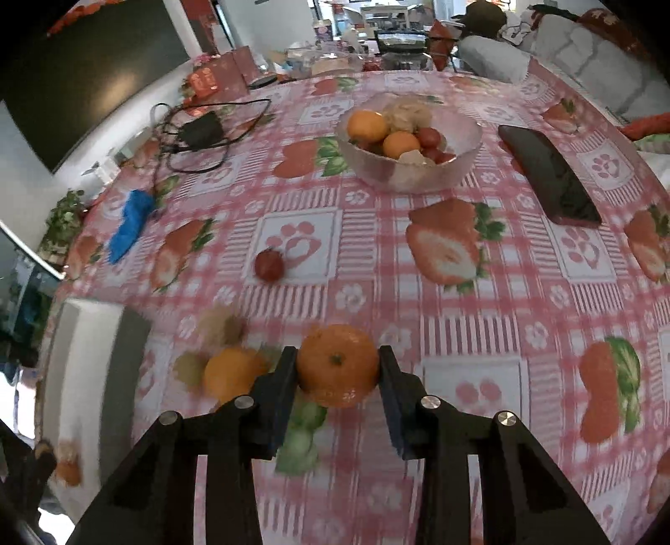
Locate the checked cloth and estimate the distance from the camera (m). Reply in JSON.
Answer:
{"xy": [481, 335], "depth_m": 0.138}

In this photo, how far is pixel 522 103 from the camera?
0.881 ft

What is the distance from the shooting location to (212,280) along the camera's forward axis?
0.197m

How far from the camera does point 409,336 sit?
0.148m

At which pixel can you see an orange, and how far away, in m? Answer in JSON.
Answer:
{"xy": [337, 364], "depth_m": 0.103}

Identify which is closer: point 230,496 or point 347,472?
point 230,496

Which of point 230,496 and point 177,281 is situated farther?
point 177,281

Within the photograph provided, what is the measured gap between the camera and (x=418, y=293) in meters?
0.159

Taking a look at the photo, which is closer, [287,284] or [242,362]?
[242,362]

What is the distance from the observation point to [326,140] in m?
0.265

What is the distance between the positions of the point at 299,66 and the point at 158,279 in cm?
86.3

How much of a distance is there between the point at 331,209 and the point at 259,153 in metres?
0.155

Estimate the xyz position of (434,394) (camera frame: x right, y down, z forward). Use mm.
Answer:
(54, 60, 128)

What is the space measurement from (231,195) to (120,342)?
18.2cm

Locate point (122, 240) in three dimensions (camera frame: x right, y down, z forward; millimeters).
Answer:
(-288, -61, 253)

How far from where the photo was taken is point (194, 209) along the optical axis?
253 millimetres

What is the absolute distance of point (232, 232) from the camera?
8.64 inches

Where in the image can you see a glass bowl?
(413, 167)

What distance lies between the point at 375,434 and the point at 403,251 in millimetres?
120

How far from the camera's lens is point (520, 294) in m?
0.144
